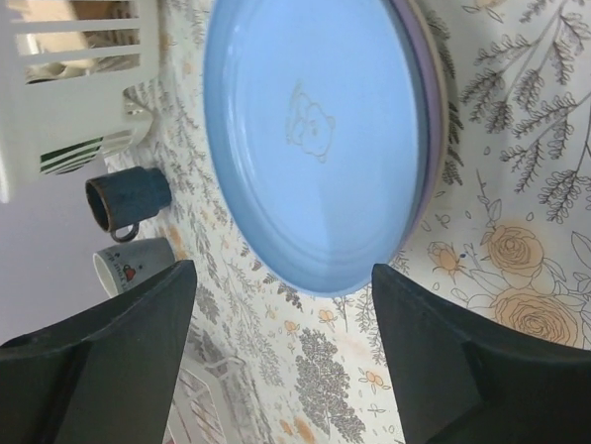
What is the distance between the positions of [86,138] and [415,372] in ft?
1.217

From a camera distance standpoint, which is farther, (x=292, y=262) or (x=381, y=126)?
(x=292, y=262)

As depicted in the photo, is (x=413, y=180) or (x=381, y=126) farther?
(x=381, y=126)

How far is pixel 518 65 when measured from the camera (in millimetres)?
170

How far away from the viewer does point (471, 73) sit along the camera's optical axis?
0.185m

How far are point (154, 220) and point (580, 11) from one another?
0.501 m

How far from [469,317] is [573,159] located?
0.389ft

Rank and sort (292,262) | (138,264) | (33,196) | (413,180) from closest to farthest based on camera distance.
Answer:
(413,180)
(292,262)
(138,264)
(33,196)

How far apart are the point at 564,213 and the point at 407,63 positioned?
0.101 meters

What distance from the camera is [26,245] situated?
56.6 cm

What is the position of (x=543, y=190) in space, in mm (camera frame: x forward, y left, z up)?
(179, -114, 14)

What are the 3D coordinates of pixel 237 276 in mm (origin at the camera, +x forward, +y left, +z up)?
(418, 63, -58)

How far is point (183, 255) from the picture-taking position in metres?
0.506

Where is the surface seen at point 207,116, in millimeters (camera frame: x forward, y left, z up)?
(299, 68, 82)

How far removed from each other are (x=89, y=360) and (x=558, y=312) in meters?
0.209

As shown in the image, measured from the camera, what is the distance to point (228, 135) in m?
0.305

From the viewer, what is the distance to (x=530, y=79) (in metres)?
0.169

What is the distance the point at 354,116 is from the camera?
21.9cm

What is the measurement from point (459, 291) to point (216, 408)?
1.457 ft

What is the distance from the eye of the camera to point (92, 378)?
0.236 feet

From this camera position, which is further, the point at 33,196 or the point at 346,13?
the point at 33,196

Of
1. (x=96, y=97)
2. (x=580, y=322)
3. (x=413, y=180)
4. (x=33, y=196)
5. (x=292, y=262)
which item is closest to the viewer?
(x=413, y=180)

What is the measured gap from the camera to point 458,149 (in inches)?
7.94
